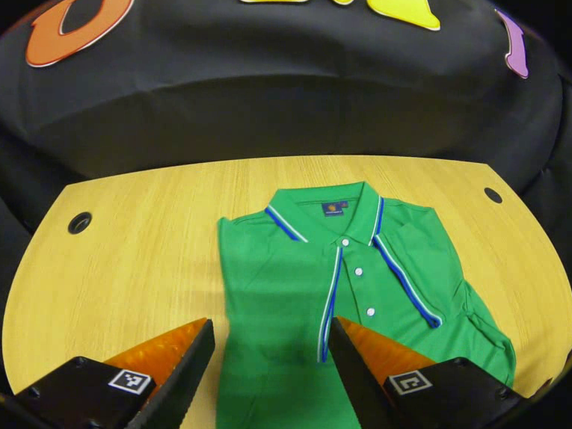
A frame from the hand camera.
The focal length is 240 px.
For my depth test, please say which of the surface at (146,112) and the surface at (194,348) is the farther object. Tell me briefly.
I think the surface at (146,112).

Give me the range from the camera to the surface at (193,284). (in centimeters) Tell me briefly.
About 25.6 cm.

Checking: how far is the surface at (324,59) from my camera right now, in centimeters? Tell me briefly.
Depth: 30.8 cm.

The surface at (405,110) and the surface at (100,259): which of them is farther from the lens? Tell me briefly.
The surface at (405,110) is deeper.

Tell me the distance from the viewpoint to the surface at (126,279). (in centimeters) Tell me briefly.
About 25.3 cm from the camera.

